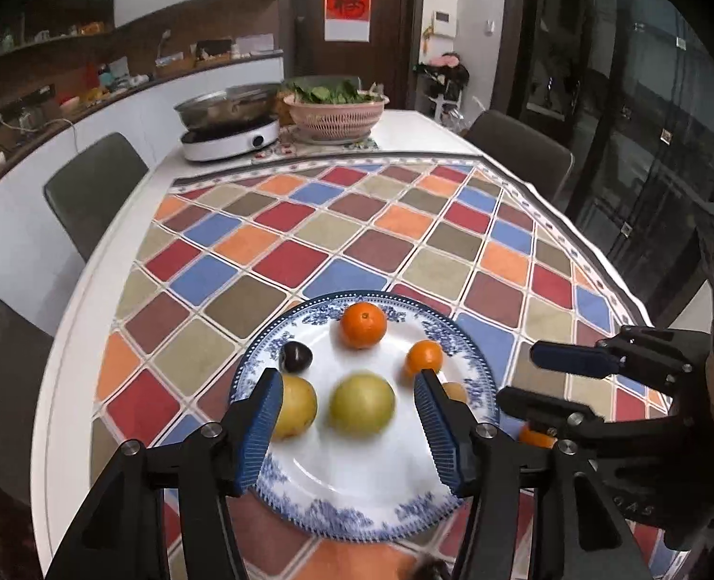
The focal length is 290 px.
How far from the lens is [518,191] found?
1.696 ft

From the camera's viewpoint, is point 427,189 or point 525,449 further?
point 427,189

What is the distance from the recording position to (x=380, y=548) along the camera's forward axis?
141 mm

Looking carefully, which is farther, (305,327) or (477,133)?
(477,133)

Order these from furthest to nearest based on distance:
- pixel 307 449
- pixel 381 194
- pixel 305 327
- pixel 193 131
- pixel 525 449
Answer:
pixel 193 131, pixel 381 194, pixel 305 327, pixel 307 449, pixel 525 449

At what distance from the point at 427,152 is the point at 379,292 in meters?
0.488

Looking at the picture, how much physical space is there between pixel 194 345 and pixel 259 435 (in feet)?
0.674

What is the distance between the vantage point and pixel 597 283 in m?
0.341

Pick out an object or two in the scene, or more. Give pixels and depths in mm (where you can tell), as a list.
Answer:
- plate (305,491): 163 mm
- glass doors (637,121)
- green fruit (361,411): 178 mm

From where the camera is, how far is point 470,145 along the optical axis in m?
0.711

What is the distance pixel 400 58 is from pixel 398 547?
99.39 inches

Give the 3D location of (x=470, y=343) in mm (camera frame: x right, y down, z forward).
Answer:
(102, 47, 245)

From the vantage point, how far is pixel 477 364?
0.232 meters

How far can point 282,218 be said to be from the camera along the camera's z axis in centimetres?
39.2

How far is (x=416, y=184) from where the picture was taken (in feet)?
1.588

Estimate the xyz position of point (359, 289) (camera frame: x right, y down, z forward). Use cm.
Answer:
(0.2, 0.0, 28.4)

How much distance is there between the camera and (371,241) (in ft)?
1.186

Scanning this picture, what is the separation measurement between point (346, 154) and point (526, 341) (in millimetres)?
498
